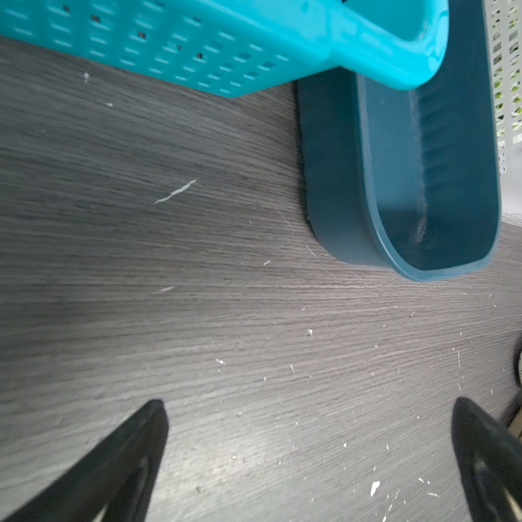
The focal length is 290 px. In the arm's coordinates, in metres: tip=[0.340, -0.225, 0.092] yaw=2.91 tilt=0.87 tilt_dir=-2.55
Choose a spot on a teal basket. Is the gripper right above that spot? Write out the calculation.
Teal basket: at (227, 48)
Spot straight below the gripper: (214, 368)
Offset right in the image ~ -0.024 m (measured parallel to the ground, though from here the point appears right of the landing spot)
Offset up in the image ~ 0.120 m
Image right, in the arm's axes = (cos(yaw), sin(yaw)) = (cos(2.91), sin(2.91)) = (-0.973, 0.230)
Image up, in the arm's axes = (-sin(yaw), cos(yaw)) = (-0.230, -0.973)
Move = offset right * image right + offset up * image up = -0.024 * (-0.973, 0.230) + 0.120 * (-0.230, -0.973) = (-0.004, -0.122) m
New position = tip + move = (0.340, -0.225) + (-0.004, -0.122) = (0.336, -0.347) m
Distance to move = sqrt((-0.004)**2 + (-0.122)**2) = 0.122 m
Lined up (within 0.02 m)? 0.122 >= 0.02, so no
